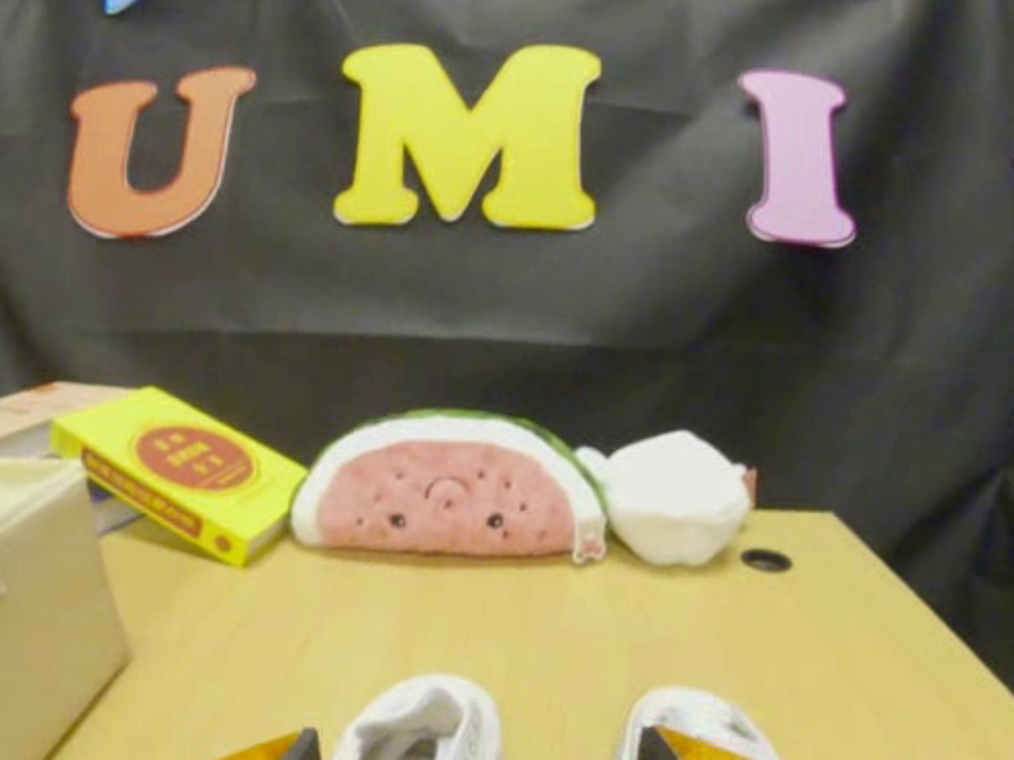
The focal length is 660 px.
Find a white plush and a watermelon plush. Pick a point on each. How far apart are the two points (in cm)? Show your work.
White plush: at (677, 499), depth ≈ 59.4 cm
Watermelon plush: at (446, 487), depth ≈ 59.7 cm
Offset across the image ≈ 21.3 cm
Depth offset = 59.7 - 59.4 = 0.3 cm
Straight-line distance = sqrt(offset across the image^2 + depth offset^2) = sqrt(21.3^2 + 0.3^2) = 21.3 cm
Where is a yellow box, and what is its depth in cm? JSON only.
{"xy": [182, 475], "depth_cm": 60.5}
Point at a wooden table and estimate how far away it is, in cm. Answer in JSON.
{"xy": [524, 615], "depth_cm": 52.0}
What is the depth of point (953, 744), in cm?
31.5
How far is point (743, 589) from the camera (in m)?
0.578
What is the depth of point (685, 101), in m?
0.766
